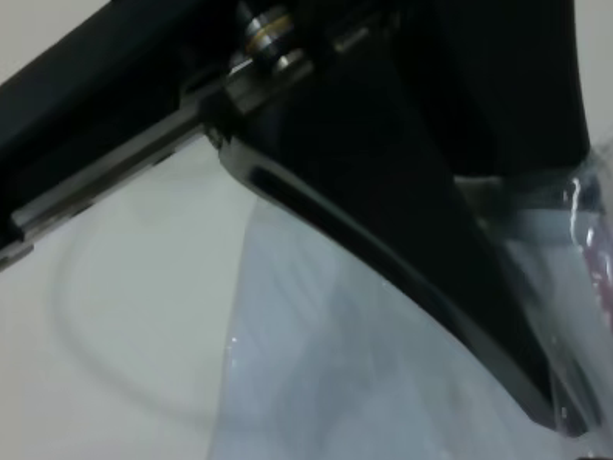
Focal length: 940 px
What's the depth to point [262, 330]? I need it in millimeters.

326 mm

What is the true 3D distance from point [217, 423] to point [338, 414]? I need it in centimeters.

4.2 cm

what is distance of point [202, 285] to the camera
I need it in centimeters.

34.1 cm

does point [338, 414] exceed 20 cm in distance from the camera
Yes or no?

Yes

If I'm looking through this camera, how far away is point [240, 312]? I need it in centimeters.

33.2 cm

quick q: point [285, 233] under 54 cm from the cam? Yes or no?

Yes

